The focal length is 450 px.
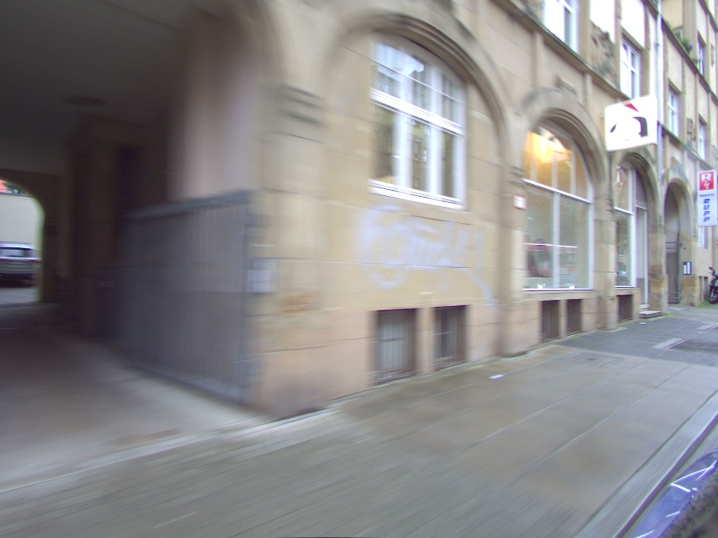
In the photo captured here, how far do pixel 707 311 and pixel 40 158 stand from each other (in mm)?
20068

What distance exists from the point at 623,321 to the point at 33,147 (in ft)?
49.2

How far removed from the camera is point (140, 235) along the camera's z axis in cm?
559

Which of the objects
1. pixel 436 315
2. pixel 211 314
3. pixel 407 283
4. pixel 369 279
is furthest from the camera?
pixel 436 315

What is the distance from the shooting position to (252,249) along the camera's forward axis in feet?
14.5

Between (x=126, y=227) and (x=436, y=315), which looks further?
(x=436, y=315)

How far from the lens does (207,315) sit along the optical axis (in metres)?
4.68

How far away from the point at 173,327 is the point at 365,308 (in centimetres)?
224

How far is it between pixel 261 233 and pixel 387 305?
1.92 metres

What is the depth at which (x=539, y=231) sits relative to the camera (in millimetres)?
11175

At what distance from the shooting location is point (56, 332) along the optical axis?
8.02 metres

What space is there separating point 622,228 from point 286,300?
1146 centimetres

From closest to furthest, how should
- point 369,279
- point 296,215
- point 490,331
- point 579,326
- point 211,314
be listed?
point 296,215
point 211,314
point 369,279
point 490,331
point 579,326

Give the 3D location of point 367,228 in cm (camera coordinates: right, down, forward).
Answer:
(9, -46, 524)

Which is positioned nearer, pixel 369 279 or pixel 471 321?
pixel 369 279

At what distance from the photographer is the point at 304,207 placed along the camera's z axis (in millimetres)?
4353

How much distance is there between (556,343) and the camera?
829cm

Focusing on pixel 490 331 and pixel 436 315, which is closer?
pixel 436 315

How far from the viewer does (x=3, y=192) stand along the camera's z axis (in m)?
21.9

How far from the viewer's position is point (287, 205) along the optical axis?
4195mm

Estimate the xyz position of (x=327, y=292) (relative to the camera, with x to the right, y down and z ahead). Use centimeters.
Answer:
(-34, 24, 477)

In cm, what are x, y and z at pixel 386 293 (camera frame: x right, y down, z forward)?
(33, 28, 542)

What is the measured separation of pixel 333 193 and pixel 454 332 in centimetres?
320
